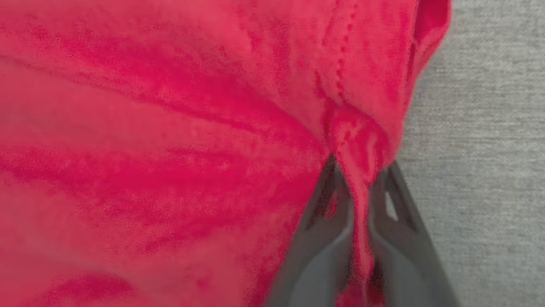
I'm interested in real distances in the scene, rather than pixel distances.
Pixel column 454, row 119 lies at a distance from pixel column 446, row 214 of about 0.029 meters.
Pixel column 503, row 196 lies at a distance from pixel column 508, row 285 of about 0.027 meters.
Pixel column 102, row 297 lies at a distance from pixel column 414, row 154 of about 0.120 meters.
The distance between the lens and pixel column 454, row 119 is 0.122 meters.
